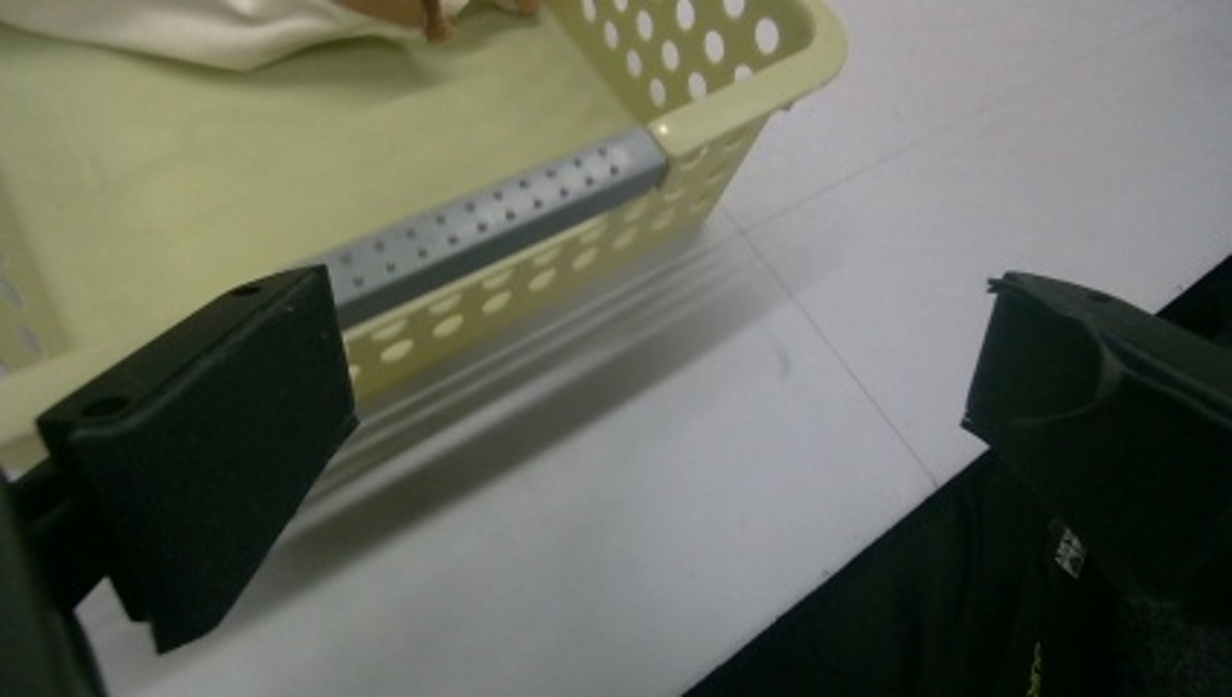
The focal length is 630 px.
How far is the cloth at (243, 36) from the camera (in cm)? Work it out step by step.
Physical span ≈ 12.7 cm
Edge pixels: (50, 36), (443, 36)
Span in pixels = 443 - 50 = 393 px
Distance = focal length · physical span / span in pixels = 630 · 12.7 / 393 = 20.4 cm
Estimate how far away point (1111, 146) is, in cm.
27.7
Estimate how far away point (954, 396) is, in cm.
21.1
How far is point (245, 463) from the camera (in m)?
0.068
